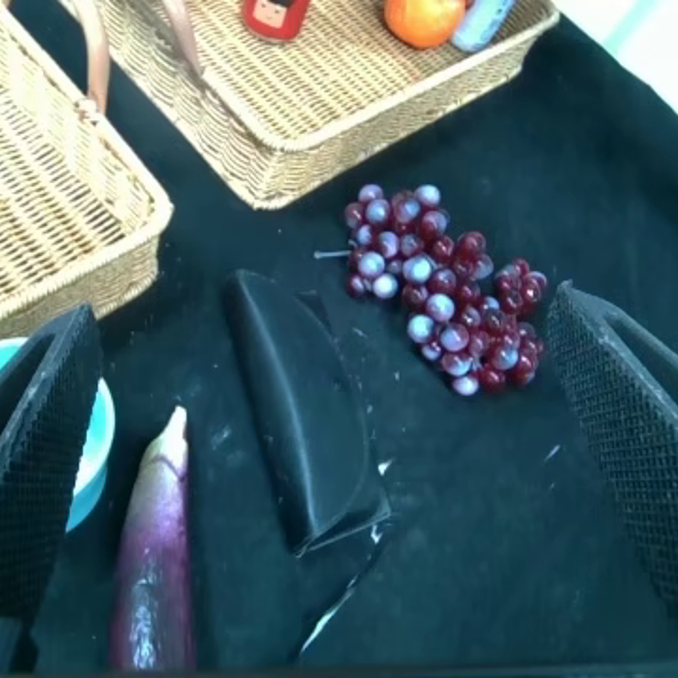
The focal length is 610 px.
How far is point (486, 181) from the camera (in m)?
0.55
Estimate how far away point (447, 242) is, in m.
0.43
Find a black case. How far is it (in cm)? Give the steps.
Position in the image: (306, 424)
Endpoints: (268, 279), (342, 540)
Size in the image = √((342 − 268)² + (540 − 279)²) = 271 px
Real size ≈ 16.8 cm
Distance = focal length × real size ÷ size in the image = 610 × 16.8 ÷ 271 = 37.8 cm
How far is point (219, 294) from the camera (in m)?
0.42
